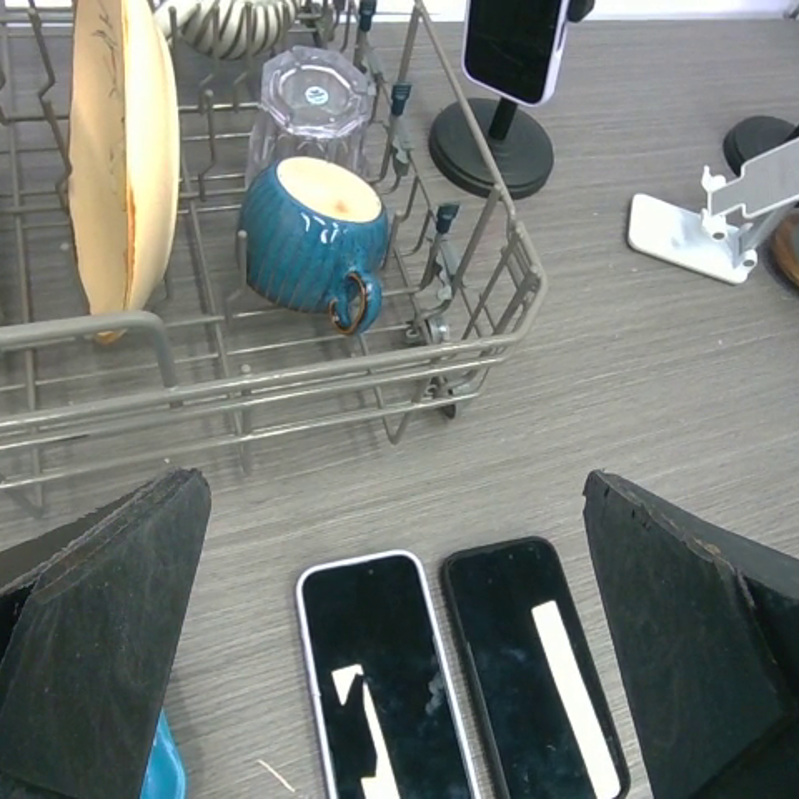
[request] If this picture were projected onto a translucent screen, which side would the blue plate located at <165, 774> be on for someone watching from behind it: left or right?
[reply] Right.
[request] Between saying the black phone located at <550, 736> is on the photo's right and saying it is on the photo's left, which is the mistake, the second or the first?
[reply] The second.
